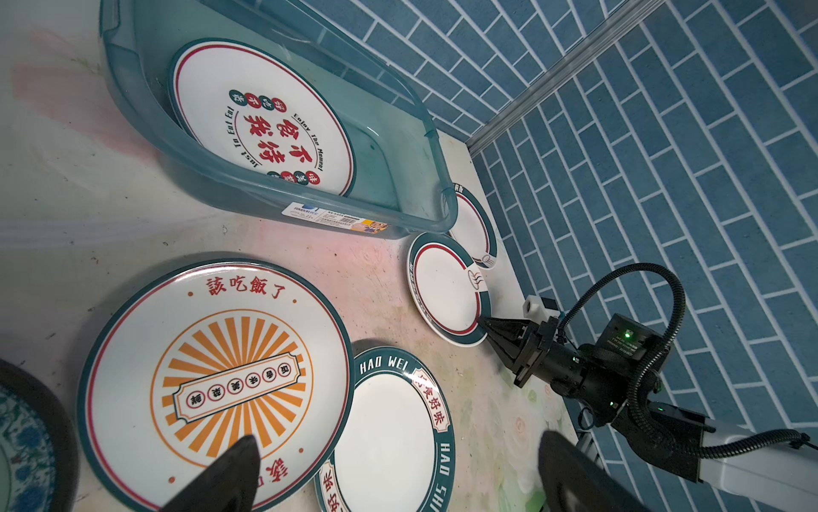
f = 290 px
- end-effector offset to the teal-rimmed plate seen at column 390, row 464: 1.0 cm left, then 21.5 cm down, then 12.2 cm forward
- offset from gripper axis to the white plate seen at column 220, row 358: 14.5 cm left, then 7.2 cm down
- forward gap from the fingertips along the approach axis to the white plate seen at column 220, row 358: 11.6 cm
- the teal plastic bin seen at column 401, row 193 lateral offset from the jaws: 0.3 cm right
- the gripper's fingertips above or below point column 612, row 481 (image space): above
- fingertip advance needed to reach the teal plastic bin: 42.5 cm
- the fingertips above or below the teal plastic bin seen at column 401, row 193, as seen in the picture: below
